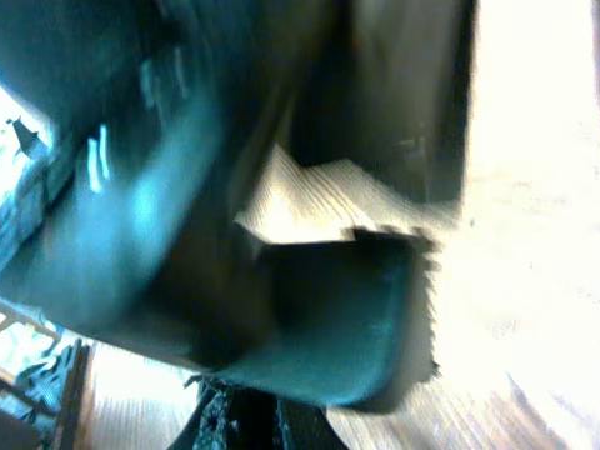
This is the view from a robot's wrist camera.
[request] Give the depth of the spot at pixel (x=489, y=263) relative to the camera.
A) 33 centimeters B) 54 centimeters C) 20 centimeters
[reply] A)
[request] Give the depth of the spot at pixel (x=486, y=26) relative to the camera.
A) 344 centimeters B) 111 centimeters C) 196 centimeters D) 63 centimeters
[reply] D)
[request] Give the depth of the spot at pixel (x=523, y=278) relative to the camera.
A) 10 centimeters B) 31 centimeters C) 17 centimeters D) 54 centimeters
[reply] B)
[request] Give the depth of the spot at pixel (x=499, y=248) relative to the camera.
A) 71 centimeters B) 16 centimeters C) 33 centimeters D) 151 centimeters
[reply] C)
